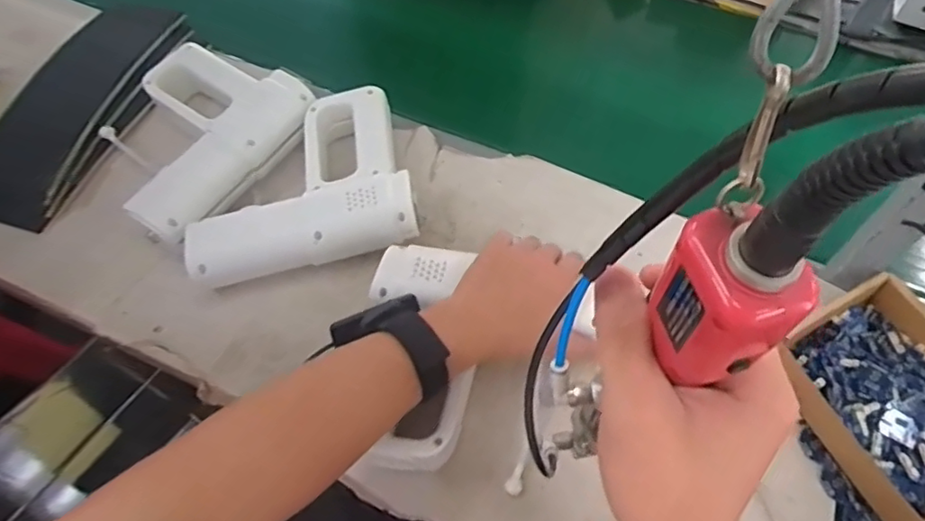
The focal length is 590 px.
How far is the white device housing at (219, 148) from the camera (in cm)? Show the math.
Opposite edges: (133, 218), (291, 74)
Actual span: about 22.8 cm
Span in pixels = sqrt((291 - 133)^2 + (218 - 74)^2) = 214 px
Distance from the camera = focal length * actual span / span in pixels = 590 * 22.8 / 214 = 62.9 cm
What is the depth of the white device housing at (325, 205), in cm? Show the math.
Opposite edges: (184, 234), (410, 175)
Actual span: about 23.3 cm
Span in pixels = sqrt((410 - 184)^2 + (234 - 175)^2) = 234 px
Distance from the camera = focal length * actual span / span in pixels = 590 * 23.3 / 234 = 58.7 cm
